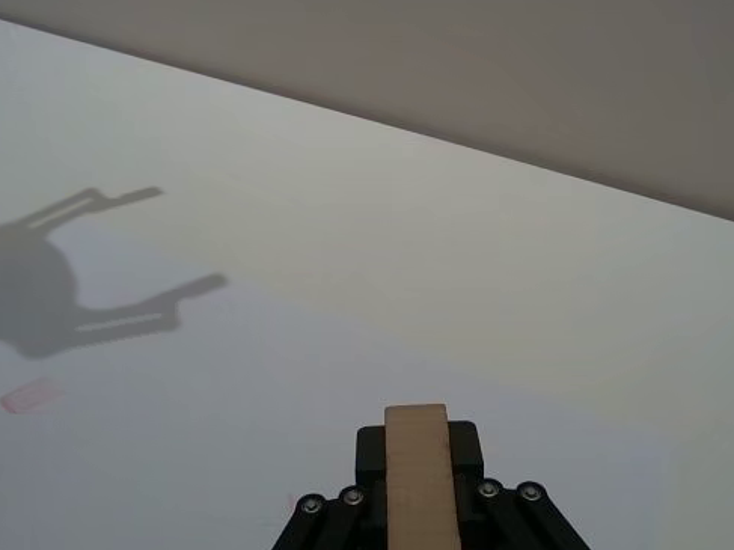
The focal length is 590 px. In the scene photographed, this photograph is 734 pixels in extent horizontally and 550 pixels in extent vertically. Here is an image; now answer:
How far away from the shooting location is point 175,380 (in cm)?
23.6

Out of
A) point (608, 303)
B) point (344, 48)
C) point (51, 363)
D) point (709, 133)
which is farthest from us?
point (344, 48)

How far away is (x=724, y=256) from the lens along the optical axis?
30.5cm

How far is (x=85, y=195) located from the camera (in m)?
0.324

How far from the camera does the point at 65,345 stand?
0.248 metres

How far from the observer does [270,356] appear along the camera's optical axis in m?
0.245

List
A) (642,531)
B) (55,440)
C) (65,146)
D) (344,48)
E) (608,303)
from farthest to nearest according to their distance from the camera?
(344,48) > (65,146) > (608,303) > (55,440) > (642,531)

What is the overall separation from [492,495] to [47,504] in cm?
15.3

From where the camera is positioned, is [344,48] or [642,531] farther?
[344,48]

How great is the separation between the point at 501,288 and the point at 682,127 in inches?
6.34

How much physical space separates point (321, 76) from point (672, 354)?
29.3 cm

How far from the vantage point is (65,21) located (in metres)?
0.493

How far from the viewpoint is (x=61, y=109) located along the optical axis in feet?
1.298

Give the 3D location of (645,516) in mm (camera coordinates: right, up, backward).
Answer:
(97, -84, -198)

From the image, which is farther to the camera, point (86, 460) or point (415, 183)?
point (415, 183)

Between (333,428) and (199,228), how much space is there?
5.40 inches

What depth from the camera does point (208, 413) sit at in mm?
226

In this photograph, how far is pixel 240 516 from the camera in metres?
0.198

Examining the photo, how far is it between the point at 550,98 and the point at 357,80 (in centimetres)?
13.1

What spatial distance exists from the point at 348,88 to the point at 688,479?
0.319m

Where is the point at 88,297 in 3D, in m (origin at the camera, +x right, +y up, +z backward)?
(-0.122, -0.010, -0.268)

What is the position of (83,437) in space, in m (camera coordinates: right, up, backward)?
(-0.102, -0.059, -0.219)

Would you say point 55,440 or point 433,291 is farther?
point 433,291
